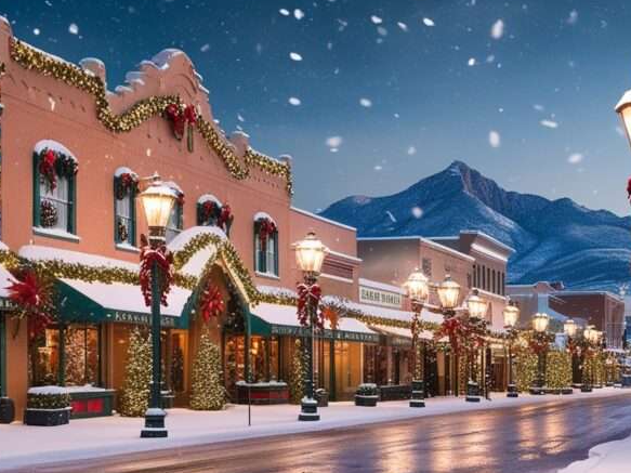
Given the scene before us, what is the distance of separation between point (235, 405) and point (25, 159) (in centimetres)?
1361

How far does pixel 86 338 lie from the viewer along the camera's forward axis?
31371 mm

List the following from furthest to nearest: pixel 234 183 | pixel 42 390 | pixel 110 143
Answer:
1. pixel 234 183
2. pixel 110 143
3. pixel 42 390

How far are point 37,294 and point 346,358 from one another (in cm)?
2523

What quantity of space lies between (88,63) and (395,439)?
14.7 meters

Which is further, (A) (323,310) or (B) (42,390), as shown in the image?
(A) (323,310)

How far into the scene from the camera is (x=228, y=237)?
4164 cm

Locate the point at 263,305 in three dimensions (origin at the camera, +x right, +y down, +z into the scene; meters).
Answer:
(-1.83, 2.44, 41.47)

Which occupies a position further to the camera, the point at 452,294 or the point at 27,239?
the point at 452,294

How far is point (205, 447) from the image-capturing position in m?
22.1

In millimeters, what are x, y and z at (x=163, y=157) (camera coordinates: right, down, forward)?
(-4760, -2487, 36825)

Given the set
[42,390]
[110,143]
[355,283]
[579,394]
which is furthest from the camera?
[579,394]

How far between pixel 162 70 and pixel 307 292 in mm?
9601

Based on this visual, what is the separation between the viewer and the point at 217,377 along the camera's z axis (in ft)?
117

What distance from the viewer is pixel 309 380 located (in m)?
31.5

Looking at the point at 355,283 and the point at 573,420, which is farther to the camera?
the point at 355,283

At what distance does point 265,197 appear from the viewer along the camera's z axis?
45.2 metres

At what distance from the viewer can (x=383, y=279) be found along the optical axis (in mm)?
64450

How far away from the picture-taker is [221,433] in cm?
2496

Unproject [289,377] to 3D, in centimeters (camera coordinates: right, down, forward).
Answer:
(-97, 523, 4383)

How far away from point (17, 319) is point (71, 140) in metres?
5.67

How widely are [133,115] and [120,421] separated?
9.93 m

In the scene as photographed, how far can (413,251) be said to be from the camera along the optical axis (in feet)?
211
